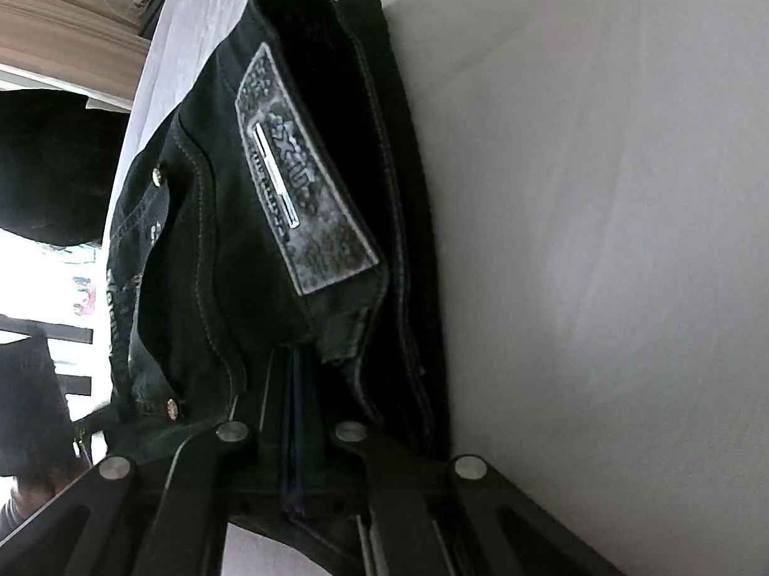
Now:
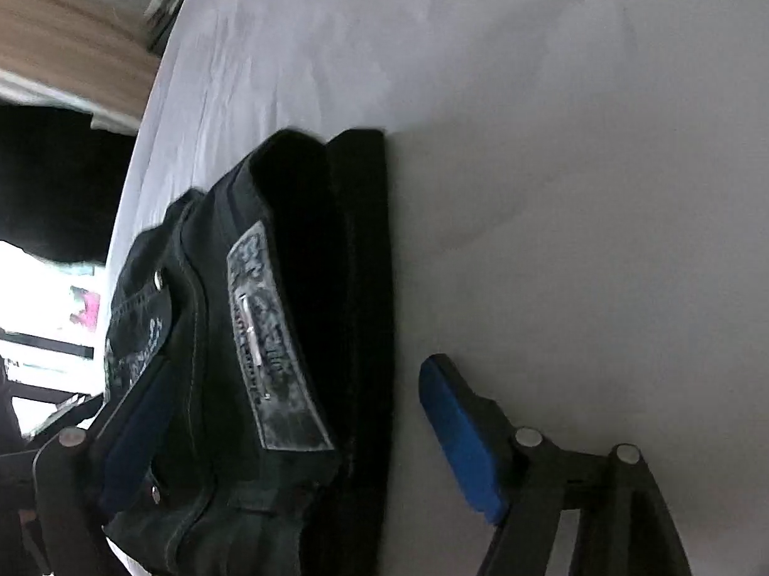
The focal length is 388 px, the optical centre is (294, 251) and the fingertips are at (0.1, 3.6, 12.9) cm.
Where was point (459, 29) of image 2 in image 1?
out of view
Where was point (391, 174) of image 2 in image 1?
[392, 33]
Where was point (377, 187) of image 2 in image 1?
[381, 39]
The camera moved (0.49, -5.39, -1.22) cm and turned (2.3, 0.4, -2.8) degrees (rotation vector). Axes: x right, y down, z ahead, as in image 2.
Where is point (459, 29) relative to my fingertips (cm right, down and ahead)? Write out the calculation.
Match in image 1: out of view, so can't triangulate
Depth by eye ~ 14.4 cm
Right of the camera ~ 7.5 cm
Down from the camera ~ -10.2 cm
Offset = (right, down, depth) - fingertips = (7.5, -10.2, 14.4) - (0.1, 3.6, 12.9) = (7.4, -13.8, 1.5) cm
Would the fingertips close on that exact spot? no
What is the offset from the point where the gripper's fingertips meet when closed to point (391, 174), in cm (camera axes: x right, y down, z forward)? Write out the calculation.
Match in image 1: (392, 33)
Lens distortion: too large to triangulate
Depth by eye ~ 15.7 cm
Right of the camera ~ 4.1 cm
Down from the camera ~ -3.3 cm
Offset = (right, down, depth) - fingertips = (4.1, -3.3, 15.7) - (0.1, 3.6, 12.9) = (4.0, -6.9, 2.8) cm
Would the fingertips close on that exact spot? no
